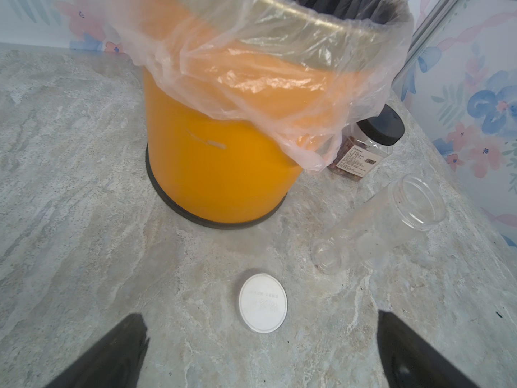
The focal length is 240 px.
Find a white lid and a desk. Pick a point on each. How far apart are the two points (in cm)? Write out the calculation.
White lid: pixel (262, 302), depth ≈ 29.2 cm
Desk: pixel (33, 190), depth ≈ 28.7 cm
Gap in the image plane ≈ 30.1 cm
Depth gap = 29.2 − 28.7 = 0.5 cm
Distance = √(gap in the image plane² + depth gap²) = √(30.1² + 0.5²) = 30.1 cm
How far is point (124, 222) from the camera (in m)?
0.301
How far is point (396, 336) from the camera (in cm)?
8.1
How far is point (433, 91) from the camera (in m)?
0.684
